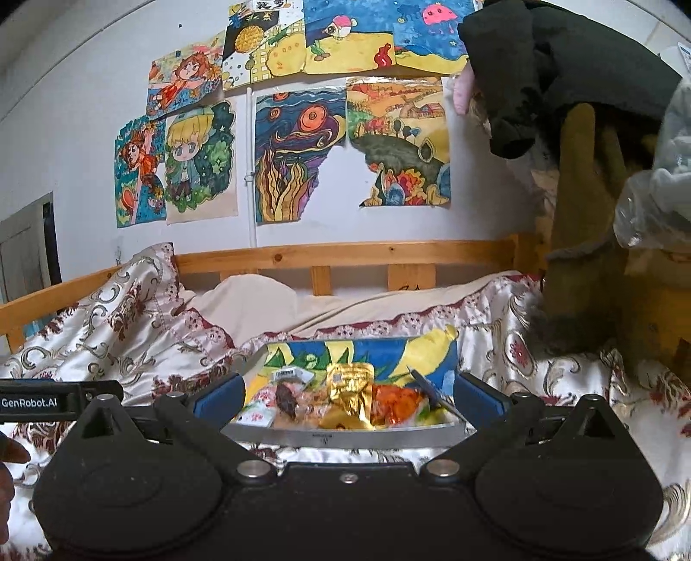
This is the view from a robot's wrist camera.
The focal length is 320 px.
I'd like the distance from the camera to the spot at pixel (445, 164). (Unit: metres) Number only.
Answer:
0.754
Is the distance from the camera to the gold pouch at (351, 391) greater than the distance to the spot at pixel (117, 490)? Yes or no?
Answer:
yes
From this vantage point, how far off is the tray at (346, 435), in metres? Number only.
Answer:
0.346
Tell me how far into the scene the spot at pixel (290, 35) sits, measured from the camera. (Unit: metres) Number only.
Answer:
0.677
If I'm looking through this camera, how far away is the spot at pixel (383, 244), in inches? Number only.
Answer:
30.1
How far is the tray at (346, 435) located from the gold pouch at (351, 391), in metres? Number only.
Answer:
0.061
